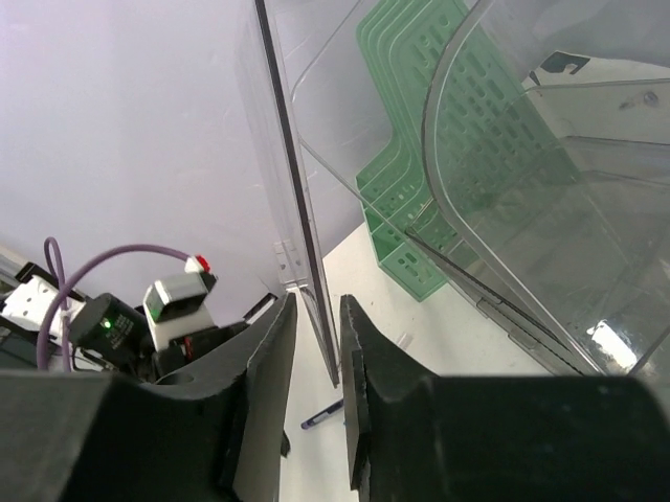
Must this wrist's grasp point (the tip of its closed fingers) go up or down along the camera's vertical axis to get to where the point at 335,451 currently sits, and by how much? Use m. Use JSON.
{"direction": "down", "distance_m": 0.226}

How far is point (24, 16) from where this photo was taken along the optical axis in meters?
0.654

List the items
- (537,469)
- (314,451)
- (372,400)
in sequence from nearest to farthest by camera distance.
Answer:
(537,469)
(372,400)
(314,451)

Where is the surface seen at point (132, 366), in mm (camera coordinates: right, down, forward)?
(-203, 109, 407)

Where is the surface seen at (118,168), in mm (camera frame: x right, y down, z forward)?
(-421, -172, 790)

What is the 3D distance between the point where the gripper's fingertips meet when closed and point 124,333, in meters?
0.318

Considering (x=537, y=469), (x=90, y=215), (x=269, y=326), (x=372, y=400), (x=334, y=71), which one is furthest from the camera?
(x=90, y=215)

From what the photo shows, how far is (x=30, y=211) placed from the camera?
82.0 centimetres

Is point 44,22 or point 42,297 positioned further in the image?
point 44,22

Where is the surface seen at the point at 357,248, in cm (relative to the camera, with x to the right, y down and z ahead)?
(4.4, -1.8, 81.3)

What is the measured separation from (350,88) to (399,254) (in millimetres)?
388

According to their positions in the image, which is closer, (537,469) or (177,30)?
(537,469)

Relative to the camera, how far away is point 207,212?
0.854 meters

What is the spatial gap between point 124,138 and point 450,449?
0.867 m

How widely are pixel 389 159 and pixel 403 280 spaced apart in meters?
0.320

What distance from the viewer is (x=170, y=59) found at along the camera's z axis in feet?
2.303

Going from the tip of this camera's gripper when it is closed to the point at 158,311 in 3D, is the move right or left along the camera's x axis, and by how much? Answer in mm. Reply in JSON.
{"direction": "left", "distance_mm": 146}

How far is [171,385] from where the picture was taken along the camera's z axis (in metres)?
0.068

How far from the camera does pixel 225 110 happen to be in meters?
0.753

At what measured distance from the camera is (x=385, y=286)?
65.9 centimetres

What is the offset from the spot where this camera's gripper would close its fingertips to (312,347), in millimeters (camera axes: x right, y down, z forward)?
(-33, 139, 555)

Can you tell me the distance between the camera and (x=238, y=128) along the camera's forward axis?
2.530 ft

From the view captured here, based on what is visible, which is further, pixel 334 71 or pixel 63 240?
pixel 63 240

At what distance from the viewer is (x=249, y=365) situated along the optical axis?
0.085 metres

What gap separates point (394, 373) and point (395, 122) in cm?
72.4

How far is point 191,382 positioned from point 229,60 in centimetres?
75.5

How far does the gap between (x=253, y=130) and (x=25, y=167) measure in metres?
0.445
